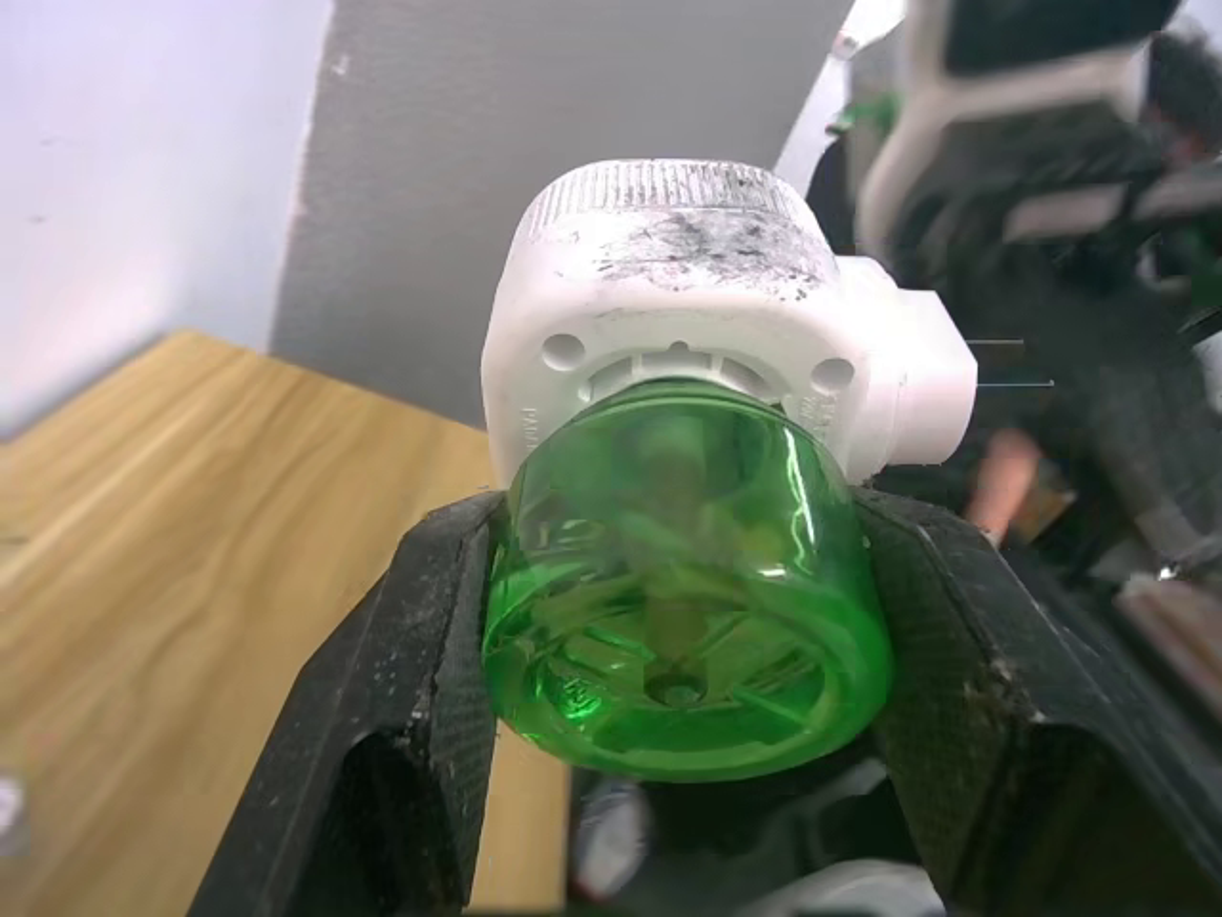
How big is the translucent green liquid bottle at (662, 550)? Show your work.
Real size ~ 4.6 cm
Endpoints: (625, 391), (716, 779)
Size in pixels = sqrt((716 - 625)**2 + (779 - 391)**2) = 399 px
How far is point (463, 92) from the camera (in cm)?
61.7
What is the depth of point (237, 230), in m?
0.586
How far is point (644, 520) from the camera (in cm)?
7.3
